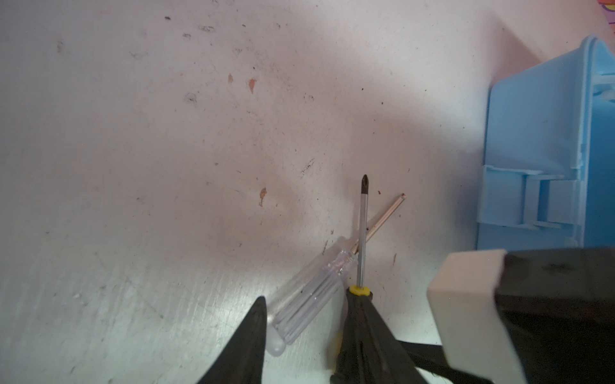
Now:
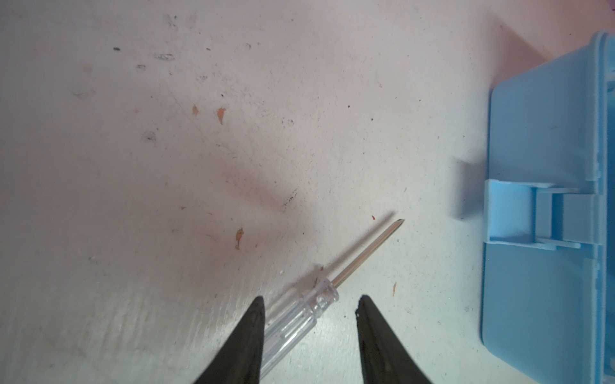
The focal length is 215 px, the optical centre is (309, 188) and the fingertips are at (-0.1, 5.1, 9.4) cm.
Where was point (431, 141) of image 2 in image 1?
[434, 128]
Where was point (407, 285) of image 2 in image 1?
[406, 257]
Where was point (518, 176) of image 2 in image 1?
[511, 163]
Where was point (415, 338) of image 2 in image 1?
[411, 307]
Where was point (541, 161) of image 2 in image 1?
[533, 150]
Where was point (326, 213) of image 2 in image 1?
[338, 184]
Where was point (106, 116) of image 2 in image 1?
[156, 76]
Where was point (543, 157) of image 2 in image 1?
[534, 147]
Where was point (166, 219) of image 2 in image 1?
[202, 172]
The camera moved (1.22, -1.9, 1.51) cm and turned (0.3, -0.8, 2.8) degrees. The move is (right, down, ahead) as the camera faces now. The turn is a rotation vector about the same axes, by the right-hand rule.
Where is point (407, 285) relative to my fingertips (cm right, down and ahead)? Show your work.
Match in image 1: (406, 257)
Lens distortion: small
Corrected for the turn = (406, 257) rotated by (-0.3, 0.8, -2.8) degrees = (413, 254)
Shift in y = 254 - 285 = -31 px
Pixels from centre = 254 - 188 = 66 px
Depth = (focal length * move down - pixels from centre * move ahead) / shift = (215 * (-1.9) - 66 * 1.51) / (-31) = (-408.5 - 99.66) / (-31) = -508.16 / (-31) = 16.4 cm
Right of the camera: about 7.4 cm
Down from the camera: about 6.9 cm
Offset = (right, down, depth) - fingertips = (7.4, 6.9, 16.4) - (-0.1, 5.1, 9.4) = (7.5, 1.8, 7.0) cm
Would the fingertips close on that exact spot? no
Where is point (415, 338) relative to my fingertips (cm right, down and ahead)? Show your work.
Match in image 1: (411, 307)
Lens distortion: small
Corrected for the turn = (411, 307) rotated by (-0.3, 0.8, -2.8) degrees = (421, 304)
Shift in y = 304 - 338 = -34 px
Pixels from centre = 304 - 188 = 116 px
Depth = (focal length * move down - pixels from centre * move ahead) / shift = (215 * (-1.9) - 116 * 1.51) / (-34) = (-408.5 - 175.16) / (-34) = -583.66 / (-34) = 17.2 cm
Right of the camera: about 8.4 cm
Down from the camera: about 11.3 cm
Offset = (right, down, depth) - fingertips = (8.4, 11.3, 17.2) - (-0.1, 5.1, 9.4) = (8.5, 6.2, 7.8) cm
Would the fingertips close on that exact spot? no
